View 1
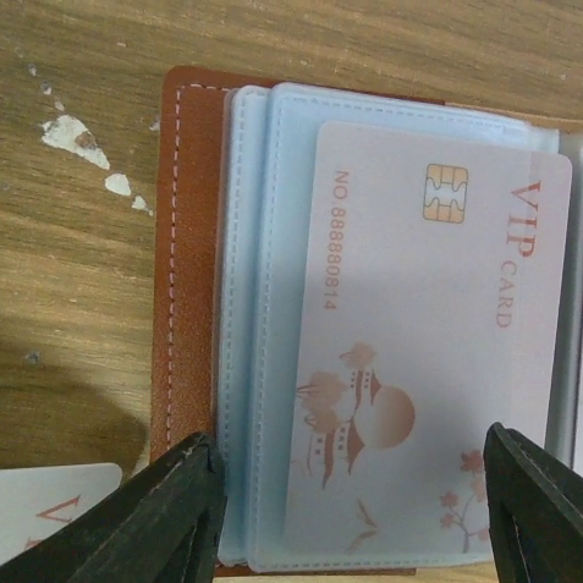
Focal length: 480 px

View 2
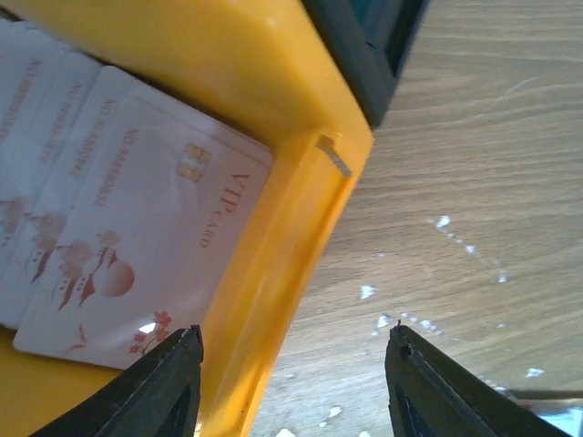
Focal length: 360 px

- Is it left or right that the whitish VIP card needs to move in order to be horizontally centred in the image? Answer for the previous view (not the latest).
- left
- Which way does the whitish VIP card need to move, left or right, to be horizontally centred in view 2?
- right
